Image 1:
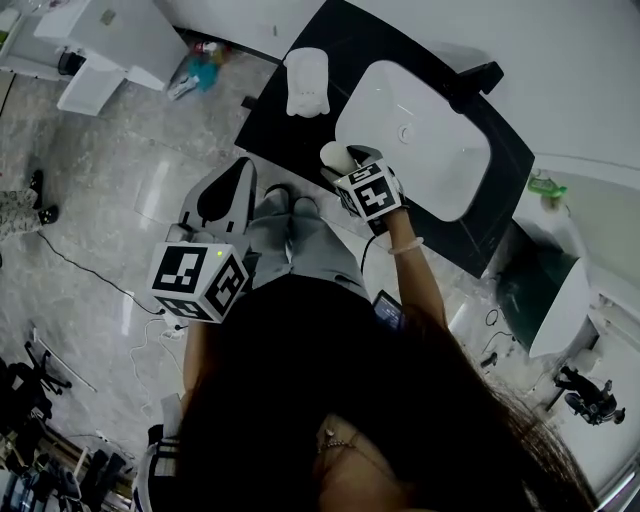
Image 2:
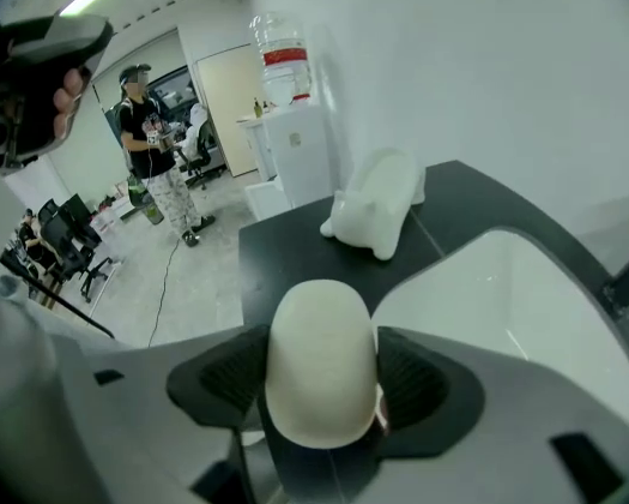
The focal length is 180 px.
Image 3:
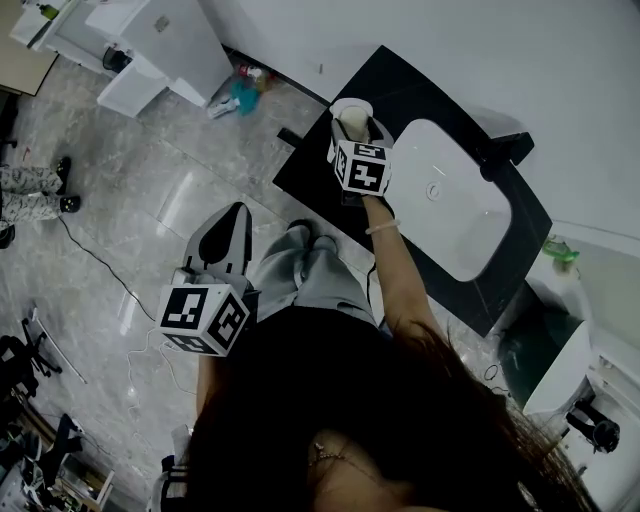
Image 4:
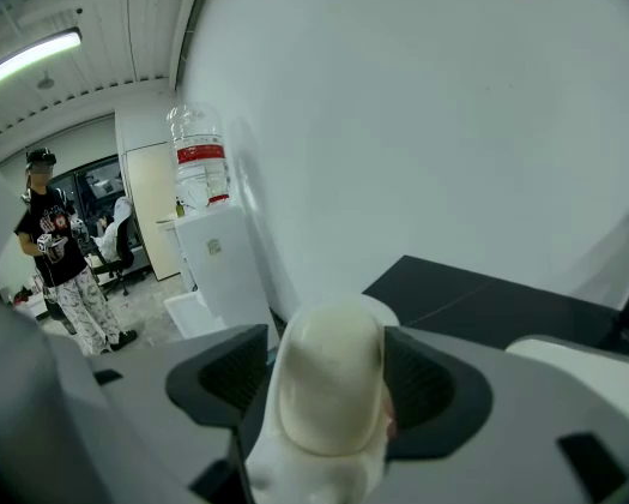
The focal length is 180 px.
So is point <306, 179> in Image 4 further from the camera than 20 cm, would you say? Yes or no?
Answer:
Yes
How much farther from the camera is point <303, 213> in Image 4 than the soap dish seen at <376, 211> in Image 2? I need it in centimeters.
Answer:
35.8
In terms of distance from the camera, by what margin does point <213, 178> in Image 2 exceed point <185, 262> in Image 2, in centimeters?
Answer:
122.1
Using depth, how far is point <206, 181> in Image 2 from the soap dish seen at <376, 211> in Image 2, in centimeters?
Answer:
329.0
